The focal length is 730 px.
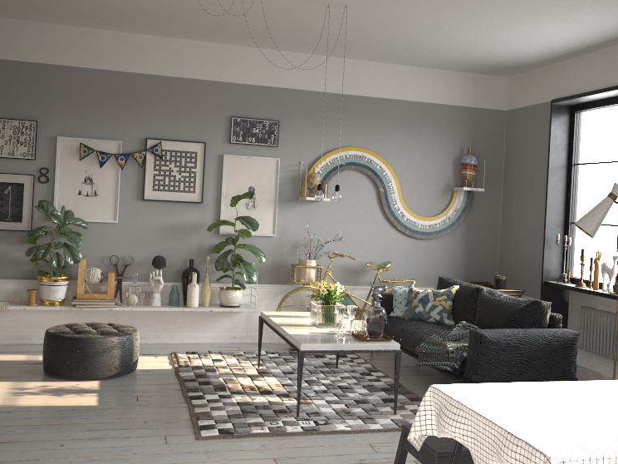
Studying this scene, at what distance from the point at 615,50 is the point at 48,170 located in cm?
531

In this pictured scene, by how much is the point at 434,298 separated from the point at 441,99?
242 centimetres

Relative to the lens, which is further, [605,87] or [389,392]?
[605,87]

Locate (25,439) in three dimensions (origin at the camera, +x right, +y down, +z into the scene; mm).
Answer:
(-1625, 1188, 4359)

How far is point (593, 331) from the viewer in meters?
6.86

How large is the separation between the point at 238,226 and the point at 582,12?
382 cm

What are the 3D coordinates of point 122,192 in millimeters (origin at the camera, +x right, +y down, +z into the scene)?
(-1801, -385, 7214)

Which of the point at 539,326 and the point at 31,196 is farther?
the point at 31,196

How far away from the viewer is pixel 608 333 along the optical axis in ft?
21.7

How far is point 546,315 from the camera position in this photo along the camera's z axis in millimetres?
5653

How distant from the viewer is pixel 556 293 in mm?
7354

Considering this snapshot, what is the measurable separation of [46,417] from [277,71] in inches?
163

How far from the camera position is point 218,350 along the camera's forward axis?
7.12 meters

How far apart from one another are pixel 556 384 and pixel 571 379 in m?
2.84

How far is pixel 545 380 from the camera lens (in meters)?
5.39

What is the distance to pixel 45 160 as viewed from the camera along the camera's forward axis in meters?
7.03

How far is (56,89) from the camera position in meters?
7.02

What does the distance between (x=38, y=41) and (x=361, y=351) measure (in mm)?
4336

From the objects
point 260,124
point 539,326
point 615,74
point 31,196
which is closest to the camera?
point 539,326

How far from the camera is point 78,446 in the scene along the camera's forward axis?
4264 mm

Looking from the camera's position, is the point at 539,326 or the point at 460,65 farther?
the point at 460,65

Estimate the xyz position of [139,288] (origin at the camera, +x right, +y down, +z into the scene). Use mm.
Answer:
(-1623, 537, 7198)

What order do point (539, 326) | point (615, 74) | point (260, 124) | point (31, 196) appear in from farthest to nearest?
point (260, 124) → point (31, 196) → point (615, 74) → point (539, 326)
